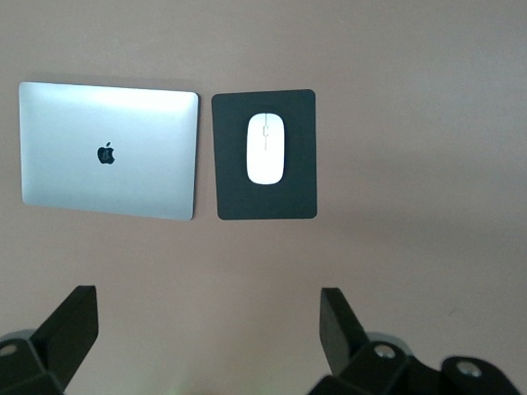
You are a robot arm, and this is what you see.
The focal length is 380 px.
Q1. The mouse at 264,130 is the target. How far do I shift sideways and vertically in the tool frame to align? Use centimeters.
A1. The sideways and vertical offset from the gripper's axis to the mouse at 264,130 is 6.0cm to the right and 7.6cm up.

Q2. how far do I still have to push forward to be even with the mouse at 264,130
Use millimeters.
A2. About 436mm, forward only.

